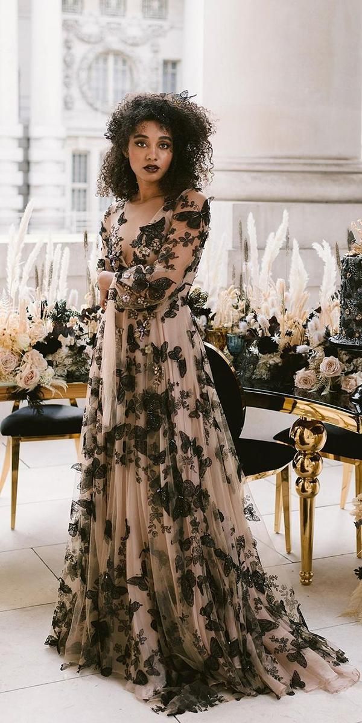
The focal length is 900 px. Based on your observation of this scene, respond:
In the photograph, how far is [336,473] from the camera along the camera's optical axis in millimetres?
5078

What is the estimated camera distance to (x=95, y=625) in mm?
2756

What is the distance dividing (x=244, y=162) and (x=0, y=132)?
18.1ft

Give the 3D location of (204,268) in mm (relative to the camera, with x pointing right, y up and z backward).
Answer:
(112, 439, -4230)

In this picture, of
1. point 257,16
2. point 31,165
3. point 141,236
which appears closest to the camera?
point 141,236

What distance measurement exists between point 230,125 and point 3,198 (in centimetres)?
544

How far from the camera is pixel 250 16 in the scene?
526cm

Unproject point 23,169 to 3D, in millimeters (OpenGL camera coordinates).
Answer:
(-2047, 2510, -11688)

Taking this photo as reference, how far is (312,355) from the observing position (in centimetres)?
351

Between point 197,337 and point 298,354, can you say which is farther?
point 298,354

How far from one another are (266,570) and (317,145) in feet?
10.6

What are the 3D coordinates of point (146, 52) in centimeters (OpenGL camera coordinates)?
(-48, 435, -1261)

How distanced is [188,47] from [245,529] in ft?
18.0

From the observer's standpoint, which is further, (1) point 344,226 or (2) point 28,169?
(2) point 28,169

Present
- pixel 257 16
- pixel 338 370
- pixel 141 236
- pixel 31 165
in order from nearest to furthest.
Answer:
pixel 141 236
pixel 338 370
pixel 257 16
pixel 31 165

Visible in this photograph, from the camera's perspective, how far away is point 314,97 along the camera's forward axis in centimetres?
535

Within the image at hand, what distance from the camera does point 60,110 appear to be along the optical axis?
11336 mm

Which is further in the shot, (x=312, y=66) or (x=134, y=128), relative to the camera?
(x=312, y=66)

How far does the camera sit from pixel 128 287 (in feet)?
8.74

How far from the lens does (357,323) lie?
3.10m

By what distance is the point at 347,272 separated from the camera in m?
3.10

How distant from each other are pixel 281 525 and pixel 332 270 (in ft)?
4.07

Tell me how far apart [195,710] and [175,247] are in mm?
1337
